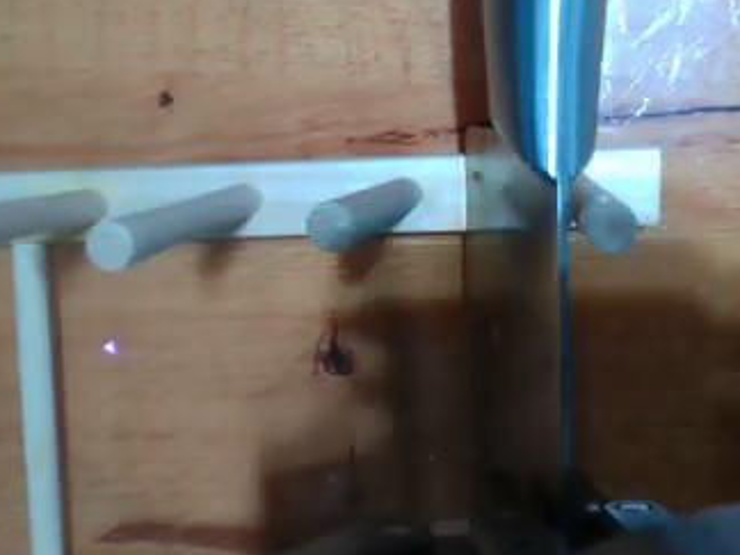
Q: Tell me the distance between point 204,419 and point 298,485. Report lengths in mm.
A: 33 mm.
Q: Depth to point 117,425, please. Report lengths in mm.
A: 304 mm.
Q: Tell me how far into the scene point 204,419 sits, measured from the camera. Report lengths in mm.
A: 300 mm.
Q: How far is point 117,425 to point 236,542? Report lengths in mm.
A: 49 mm.
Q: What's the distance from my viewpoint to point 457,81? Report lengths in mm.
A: 277 mm.
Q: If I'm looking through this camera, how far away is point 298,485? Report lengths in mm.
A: 298 mm.
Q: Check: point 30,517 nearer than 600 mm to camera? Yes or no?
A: Yes.
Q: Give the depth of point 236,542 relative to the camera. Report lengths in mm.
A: 302 mm.
